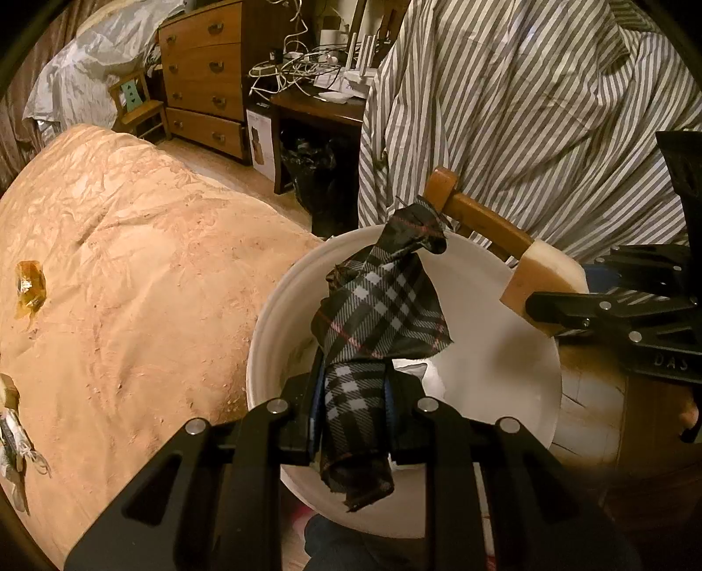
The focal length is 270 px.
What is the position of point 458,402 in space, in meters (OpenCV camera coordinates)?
(0.118, 0.126, 0.268)

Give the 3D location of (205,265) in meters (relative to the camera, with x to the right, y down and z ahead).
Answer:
(-0.136, -0.023, 0.219)

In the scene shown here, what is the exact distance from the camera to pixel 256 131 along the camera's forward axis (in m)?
0.922

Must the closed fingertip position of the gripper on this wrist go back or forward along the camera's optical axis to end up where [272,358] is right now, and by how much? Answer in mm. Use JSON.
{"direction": "forward", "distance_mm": 37}

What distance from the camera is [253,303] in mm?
213

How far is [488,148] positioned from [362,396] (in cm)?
64.5

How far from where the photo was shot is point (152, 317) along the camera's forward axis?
183 millimetres

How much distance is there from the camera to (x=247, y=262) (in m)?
0.233

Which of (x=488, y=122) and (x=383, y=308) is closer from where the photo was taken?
(x=383, y=308)

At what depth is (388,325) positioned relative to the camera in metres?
0.105

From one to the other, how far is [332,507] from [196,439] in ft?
0.349

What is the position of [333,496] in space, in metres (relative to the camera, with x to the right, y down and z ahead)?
(-0.012, 0.120, 0.124)

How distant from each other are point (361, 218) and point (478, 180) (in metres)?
0.371

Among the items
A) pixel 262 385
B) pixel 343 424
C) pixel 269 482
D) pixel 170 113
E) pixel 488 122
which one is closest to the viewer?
pixel 269 482

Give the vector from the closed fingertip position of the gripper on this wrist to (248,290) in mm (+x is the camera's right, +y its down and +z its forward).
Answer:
(-90, -35, 87)

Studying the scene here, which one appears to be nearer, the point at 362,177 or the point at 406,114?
the point at 406,114

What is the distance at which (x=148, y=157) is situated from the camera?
288 mm

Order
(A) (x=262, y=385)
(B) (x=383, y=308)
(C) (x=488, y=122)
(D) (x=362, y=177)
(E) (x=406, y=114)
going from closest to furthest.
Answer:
(B) (x=383, y=308), (A) (x=262, y=385), (C) (x=488, y=122), (E) (x=406, y=114), (D) (x=362, y=177)

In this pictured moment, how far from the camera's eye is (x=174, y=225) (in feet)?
0.769

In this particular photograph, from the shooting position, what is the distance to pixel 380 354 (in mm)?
102

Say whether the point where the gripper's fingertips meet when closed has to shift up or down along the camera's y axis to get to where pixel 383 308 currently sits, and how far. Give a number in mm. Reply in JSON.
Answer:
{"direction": "up", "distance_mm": 28}

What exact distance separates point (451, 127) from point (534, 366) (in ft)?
1.794

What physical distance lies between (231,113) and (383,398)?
1275mm

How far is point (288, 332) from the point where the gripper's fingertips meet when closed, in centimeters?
7.0

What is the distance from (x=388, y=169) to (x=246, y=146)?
2.538 ft

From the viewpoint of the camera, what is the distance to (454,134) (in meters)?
0.518

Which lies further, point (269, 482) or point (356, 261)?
point (356, 261)
